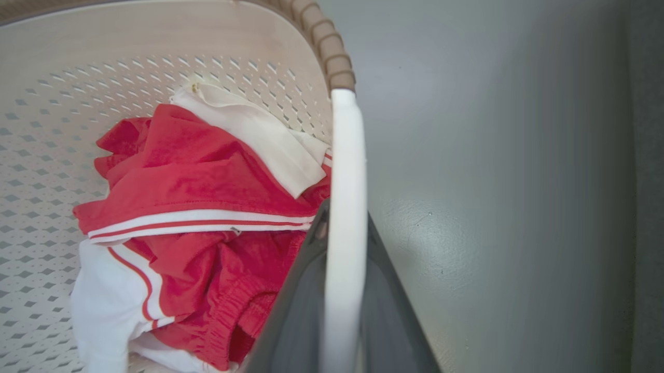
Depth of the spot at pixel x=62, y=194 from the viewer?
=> 20.5 centimetres
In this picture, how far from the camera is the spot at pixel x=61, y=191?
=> 20.5 centimetres
